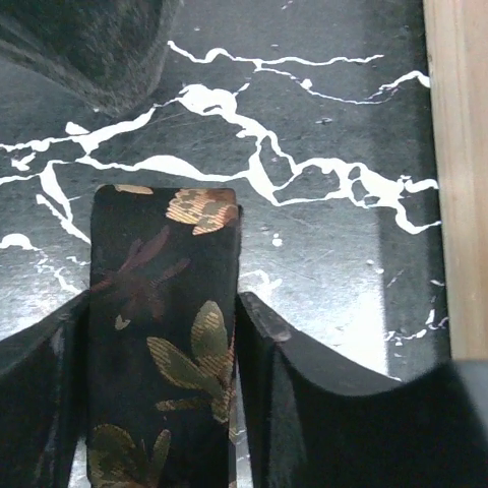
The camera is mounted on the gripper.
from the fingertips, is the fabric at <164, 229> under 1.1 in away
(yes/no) No.
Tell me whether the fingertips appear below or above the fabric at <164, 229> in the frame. Below.
